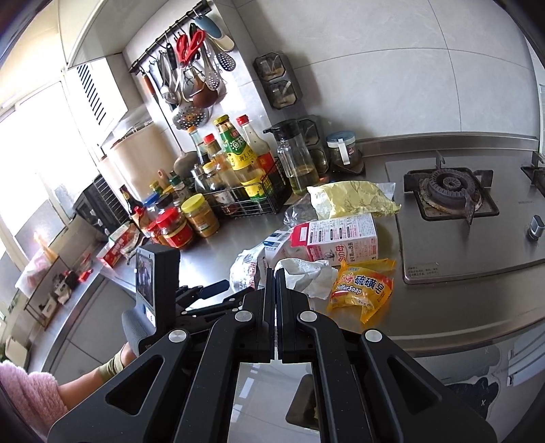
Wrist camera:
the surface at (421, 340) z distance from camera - 7.2 inches
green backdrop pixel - not in view
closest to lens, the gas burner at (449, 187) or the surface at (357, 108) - the gas burner at (449, 187)
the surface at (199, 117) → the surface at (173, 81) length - 5.9 inches
